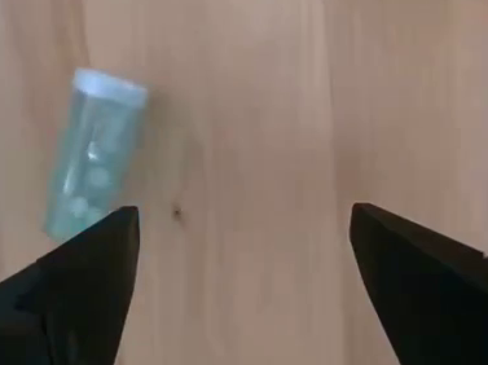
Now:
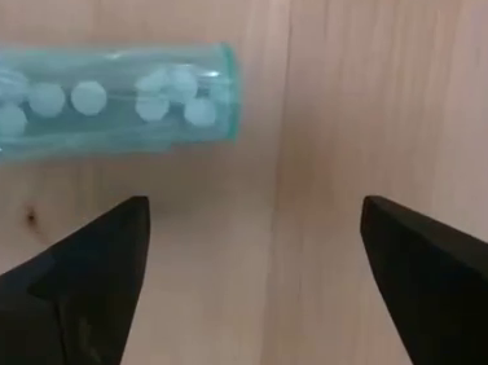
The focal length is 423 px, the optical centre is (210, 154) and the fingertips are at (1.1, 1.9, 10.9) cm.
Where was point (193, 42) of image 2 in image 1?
[269, 89]
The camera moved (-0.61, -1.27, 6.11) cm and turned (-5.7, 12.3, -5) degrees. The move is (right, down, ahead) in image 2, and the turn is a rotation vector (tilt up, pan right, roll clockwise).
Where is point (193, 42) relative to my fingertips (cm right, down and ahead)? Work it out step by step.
Match in image 1: (269, 89)
Lens distortion: small
Without the rotation = (269, 89) rotated by (5.7, -12.3, 5) degrees = (185, 47)
Parallax in x = 185 − 193 = -8 px, too small to triangulate
Depth ≈ 10.4 cm
Right of the camera = (x − centre x) × depth ÷ focal length = (193 − 210) × 10.4 ÷ 423 = -0.4 cm
Down from the camera = (y − centre y) × depth ÷ focal length = (42 − 154) × 10.4 ÷ 423 = -2.8 cm
From the fingertips = (right, down, depth) − fingertips = (-0.4, -2.8, 10.4) − (1.1, 1.9, 10.9) = (-1.5, -4.7, -0.5) cm
Between the fingers? no
